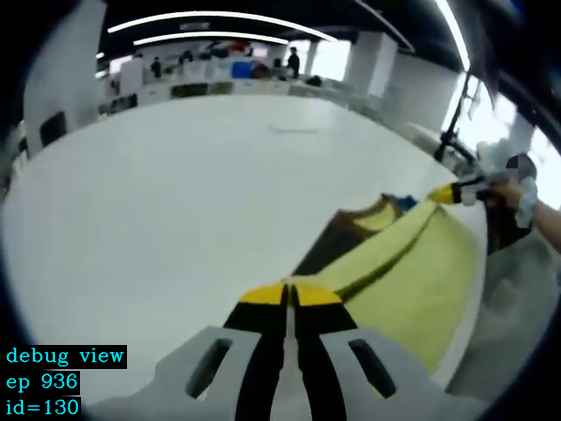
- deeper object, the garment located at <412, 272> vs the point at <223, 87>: The point at <223, 87>
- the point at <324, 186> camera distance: 29.0 centimeters
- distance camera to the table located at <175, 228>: 17.8 centimeters
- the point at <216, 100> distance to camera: 67.1 centimeters
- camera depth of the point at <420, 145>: 178.6 centimeters
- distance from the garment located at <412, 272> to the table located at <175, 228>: 27.7 centimeters
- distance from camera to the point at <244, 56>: 401.4 centimeters
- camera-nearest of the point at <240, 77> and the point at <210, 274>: The point at <210, 274>
